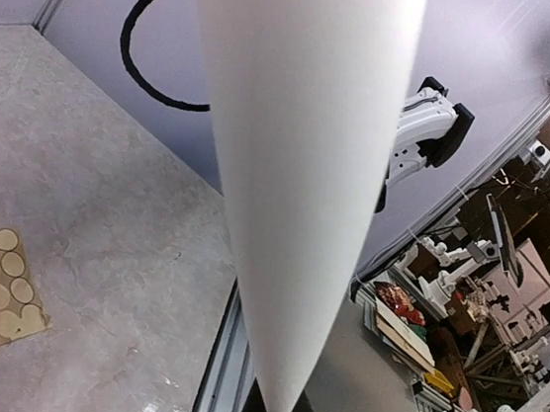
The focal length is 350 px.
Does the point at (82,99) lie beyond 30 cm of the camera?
yes

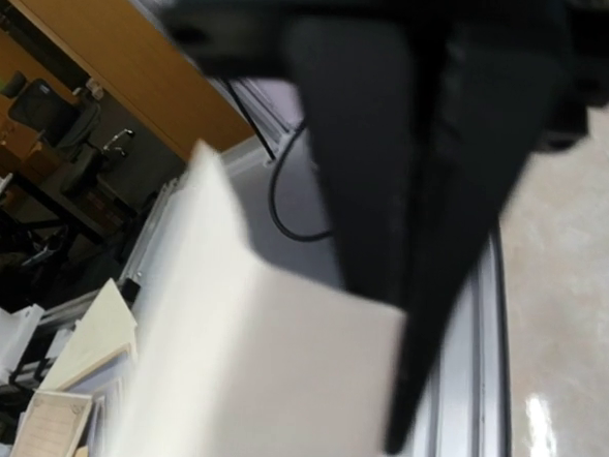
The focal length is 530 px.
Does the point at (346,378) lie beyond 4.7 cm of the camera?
yes

